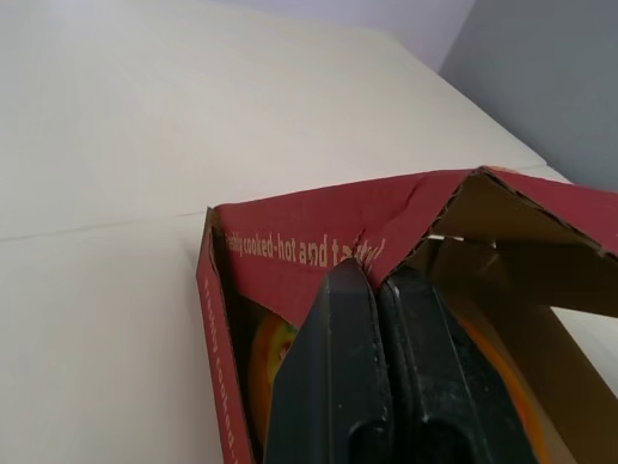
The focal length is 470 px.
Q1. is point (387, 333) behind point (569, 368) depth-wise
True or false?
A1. false

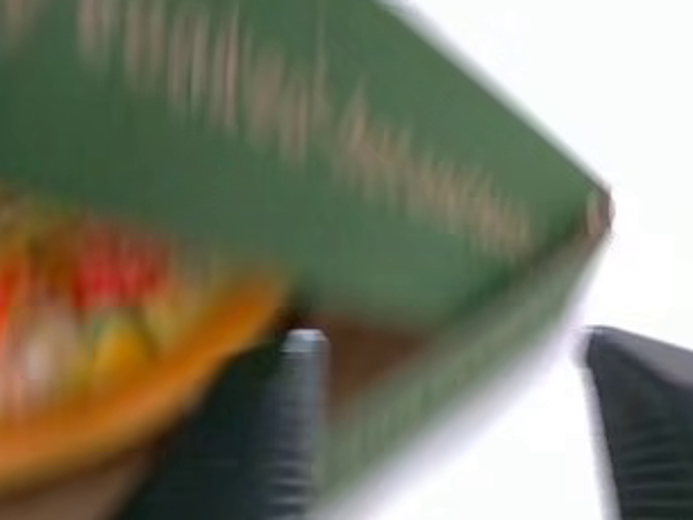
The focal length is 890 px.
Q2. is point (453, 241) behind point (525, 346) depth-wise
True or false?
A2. false

